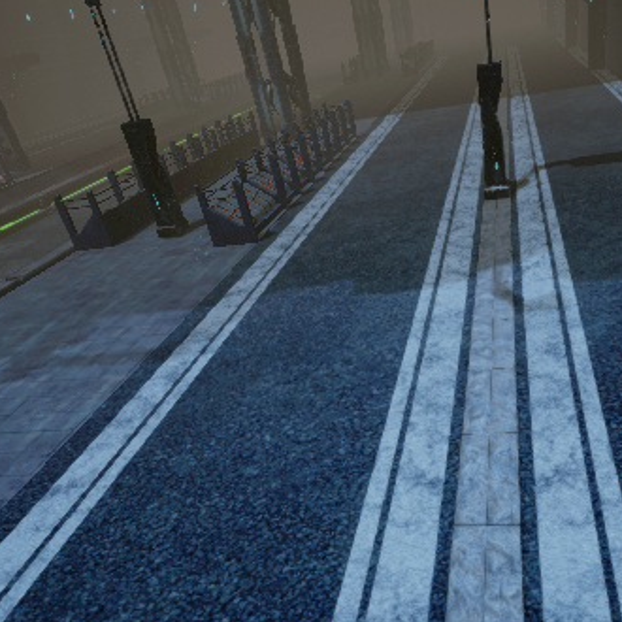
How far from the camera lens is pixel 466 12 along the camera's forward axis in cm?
7290

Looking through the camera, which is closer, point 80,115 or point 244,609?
point 244,609

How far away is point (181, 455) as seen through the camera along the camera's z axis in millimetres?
6691

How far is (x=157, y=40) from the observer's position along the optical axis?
45.0m

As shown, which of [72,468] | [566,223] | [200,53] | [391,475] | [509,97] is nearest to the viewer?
[391,475]

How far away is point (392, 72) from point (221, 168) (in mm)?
26567

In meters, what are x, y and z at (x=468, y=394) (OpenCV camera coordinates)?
(1.74, 0.93, 6.39)

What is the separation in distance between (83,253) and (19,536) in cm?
1037

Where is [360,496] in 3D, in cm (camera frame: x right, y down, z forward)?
(47, 172, 535)

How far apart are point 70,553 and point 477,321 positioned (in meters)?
5.41

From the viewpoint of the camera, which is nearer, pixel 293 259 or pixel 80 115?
pixel 293 259

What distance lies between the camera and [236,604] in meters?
4.57

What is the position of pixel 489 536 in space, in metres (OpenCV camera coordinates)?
(1.43, 1.81, 4.49)

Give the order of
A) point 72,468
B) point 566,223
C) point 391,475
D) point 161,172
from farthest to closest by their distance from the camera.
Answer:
point 161,172
point 566,223
point 72,468
point 391,475

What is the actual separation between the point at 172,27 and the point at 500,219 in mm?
40214

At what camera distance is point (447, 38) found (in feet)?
225

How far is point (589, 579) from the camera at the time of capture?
12.8 ft

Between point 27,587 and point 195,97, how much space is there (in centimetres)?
4412

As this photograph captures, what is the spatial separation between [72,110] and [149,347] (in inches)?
2053

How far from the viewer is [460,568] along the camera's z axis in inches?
168

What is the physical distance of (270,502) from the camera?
5.60 meters

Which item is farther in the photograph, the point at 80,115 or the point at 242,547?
the point at 80,115

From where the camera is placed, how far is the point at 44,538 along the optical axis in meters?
5.95
